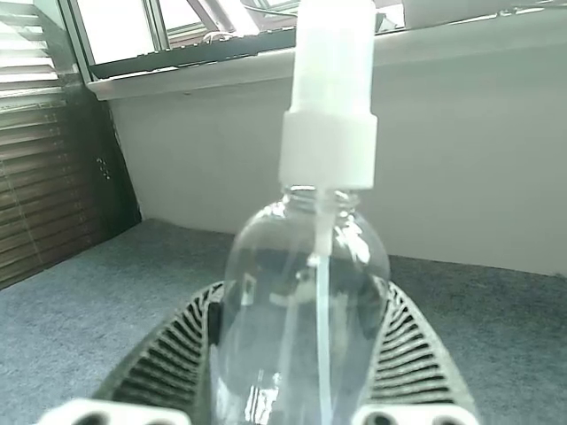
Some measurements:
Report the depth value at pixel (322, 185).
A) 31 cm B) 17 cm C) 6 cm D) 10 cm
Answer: D
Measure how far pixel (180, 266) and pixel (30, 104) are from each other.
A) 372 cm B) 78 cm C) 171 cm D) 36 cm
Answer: D
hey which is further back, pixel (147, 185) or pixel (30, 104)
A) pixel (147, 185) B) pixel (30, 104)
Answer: A
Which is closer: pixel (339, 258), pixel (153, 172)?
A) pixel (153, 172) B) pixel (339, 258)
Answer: B
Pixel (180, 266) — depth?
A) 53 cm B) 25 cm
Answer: A
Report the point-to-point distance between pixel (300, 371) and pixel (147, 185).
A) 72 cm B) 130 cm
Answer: A
